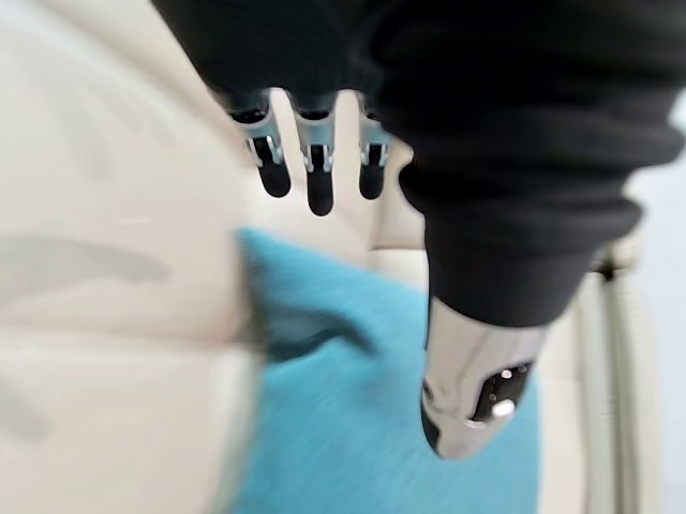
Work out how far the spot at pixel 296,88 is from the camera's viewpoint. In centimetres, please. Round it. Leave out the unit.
7

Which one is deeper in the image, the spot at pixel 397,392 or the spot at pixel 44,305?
spot at pixel 397,392

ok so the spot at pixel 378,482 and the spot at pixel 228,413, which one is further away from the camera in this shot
spot at pixel 228,413

